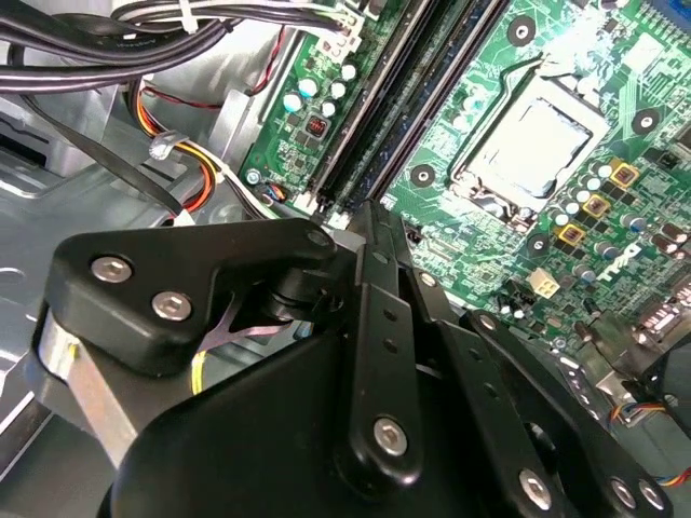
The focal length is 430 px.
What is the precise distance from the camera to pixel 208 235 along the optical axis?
9.6cm

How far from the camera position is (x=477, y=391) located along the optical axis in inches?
3.31

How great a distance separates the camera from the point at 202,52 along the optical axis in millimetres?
151

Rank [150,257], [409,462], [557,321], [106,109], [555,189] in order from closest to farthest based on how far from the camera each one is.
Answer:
[409,462] < [150,257] < [106,109] < [555,189] < [557,321]

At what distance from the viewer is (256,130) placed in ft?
0.702

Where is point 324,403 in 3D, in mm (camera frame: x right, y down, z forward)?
(-3, 26, 74)

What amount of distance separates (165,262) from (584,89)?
19.5 cm

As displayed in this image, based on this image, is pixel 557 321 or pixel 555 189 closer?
pixel 555 189

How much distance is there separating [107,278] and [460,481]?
69mm

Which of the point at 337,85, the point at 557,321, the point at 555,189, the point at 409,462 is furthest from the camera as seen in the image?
the point at 557,321

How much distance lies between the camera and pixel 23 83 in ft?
0.414

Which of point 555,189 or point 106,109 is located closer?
point 106,109

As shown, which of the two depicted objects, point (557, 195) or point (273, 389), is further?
point (557, 195)

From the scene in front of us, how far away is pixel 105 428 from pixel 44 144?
206 millimetres

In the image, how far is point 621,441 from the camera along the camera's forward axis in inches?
8.70

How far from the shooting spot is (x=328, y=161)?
195 mm

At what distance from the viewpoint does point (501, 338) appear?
0.117 m

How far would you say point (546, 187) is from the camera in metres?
0.212

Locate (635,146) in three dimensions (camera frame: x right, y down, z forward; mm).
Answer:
(141, -53, 205)

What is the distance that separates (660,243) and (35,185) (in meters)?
0.324

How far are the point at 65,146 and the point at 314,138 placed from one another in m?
0.131

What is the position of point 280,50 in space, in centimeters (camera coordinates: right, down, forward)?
(-2.9, -9.4, 19.5)

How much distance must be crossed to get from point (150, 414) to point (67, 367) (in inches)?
0.85
